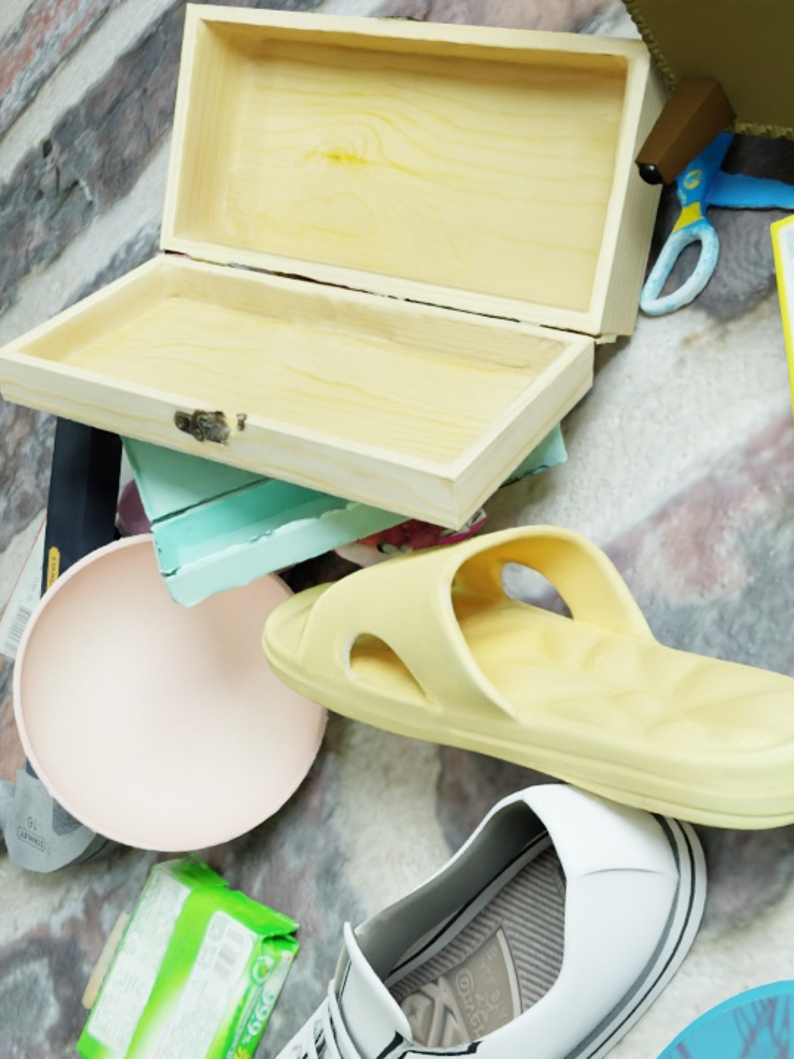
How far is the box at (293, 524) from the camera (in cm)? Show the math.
Endpoints: (126, 468), (568, 457)
Real size ≈ 20.6 cm
Apparent size = √((568 − 126)² + (468 − 457)²) = 442 px
Focal length ≈ 1350 px
Distance from the camera = focal length × real size ÷ apparent size = 1350 × 20.6 ÷ 442 = 62.9 cm
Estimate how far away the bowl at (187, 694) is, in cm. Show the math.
Endpoints: (147, 538), (147, 851)
Real size ≈ 15.6 cm
Apparent size = 851 − 538 = 313 px
Distance from the camera = focal length × real size ÷ apparent size = 1350 × 15.6 ÷ 313 = 67.3 cm
